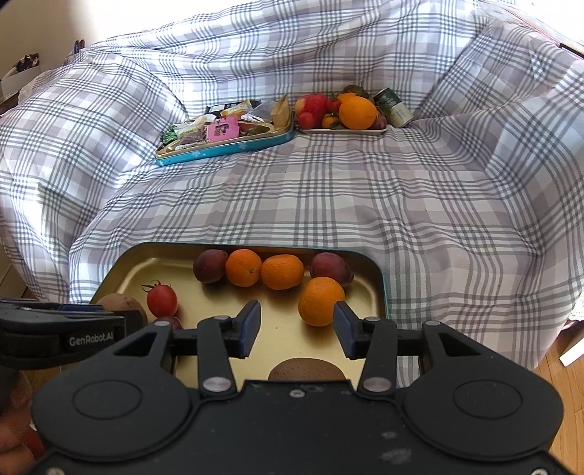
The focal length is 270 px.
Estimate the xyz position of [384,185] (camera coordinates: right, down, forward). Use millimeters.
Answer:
(120, -77, 362)

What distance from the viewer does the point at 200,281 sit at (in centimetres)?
28.0

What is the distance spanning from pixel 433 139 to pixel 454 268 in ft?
1.09

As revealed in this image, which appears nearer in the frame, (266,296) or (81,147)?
(266,296)

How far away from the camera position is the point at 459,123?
35.8 centimetres

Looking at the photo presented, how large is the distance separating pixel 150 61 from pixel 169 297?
0.63 m

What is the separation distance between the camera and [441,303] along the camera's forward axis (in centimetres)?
23.5

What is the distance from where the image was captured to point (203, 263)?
276mm

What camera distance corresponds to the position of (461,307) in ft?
0.80

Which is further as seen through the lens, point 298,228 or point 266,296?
point 298,228

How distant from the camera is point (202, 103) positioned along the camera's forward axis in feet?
2.06

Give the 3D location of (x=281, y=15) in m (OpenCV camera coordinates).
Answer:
(-0.036, -0.490, 0.442)

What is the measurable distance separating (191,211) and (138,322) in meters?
0.23

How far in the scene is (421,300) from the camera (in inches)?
9.63

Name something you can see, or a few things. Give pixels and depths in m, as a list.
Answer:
- kiwi [307, 369]: 0.172 m
- checked duvet [329, 197]: 0.354 m
- plum [330, 269]: 0.254 m
- lone orange [321, 300]: 0.224 m
- tray [204, 303]: 0.274 m

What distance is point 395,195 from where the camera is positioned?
13.11 inches

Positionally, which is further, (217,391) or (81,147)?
(81,147)

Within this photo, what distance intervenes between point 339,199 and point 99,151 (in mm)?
490
